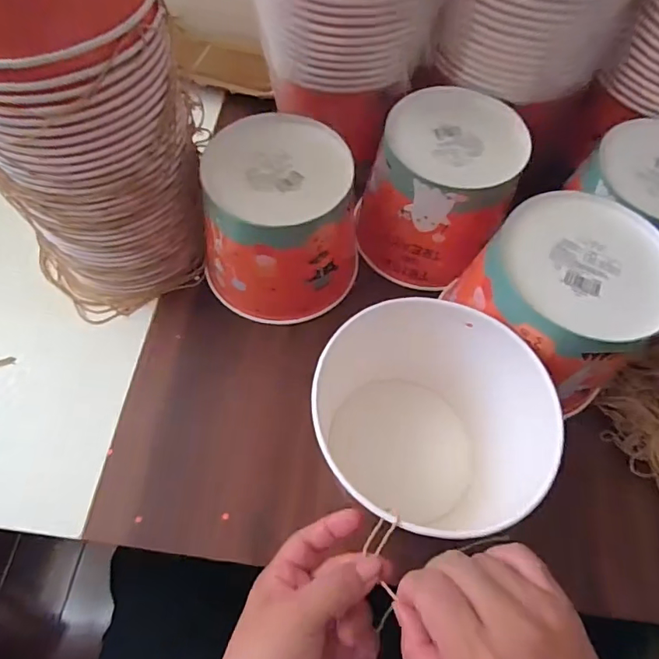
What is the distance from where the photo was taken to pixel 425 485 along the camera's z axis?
1.325ft

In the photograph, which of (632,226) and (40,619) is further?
(40,619)

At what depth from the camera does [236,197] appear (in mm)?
409

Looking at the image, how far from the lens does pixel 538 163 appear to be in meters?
0.519

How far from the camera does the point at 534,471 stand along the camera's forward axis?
323 mm

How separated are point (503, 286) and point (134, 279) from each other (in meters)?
0.350

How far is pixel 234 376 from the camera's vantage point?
471mm

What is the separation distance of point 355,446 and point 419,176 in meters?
0.239

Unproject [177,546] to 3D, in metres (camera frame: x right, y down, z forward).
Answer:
(-0.126, 0.179, 0.398)

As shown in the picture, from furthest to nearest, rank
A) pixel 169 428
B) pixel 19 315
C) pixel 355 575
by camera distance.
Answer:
1. pixel 19 315
2. pixel 169 428
3. pixel 355 575

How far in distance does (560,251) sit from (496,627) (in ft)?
0.866

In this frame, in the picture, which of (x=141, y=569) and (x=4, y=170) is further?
(x=141, y=569)

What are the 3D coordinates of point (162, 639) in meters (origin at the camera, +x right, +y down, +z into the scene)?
(-0.170, 0.317, 0.491)

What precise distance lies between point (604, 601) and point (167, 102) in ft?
1.760

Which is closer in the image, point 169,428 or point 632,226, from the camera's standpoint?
point 632,226

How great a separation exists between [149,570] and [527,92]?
0.608 meters

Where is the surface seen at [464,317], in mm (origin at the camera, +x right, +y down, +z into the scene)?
(102, -9, 371)

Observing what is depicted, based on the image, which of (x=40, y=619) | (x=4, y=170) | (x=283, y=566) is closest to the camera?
(x=283, y=566)

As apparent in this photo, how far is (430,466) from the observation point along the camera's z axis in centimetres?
40.5

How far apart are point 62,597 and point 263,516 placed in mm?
821

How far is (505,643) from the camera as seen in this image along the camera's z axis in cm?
21.6

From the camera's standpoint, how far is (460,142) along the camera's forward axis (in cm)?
45.4

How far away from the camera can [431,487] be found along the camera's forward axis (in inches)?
15.86
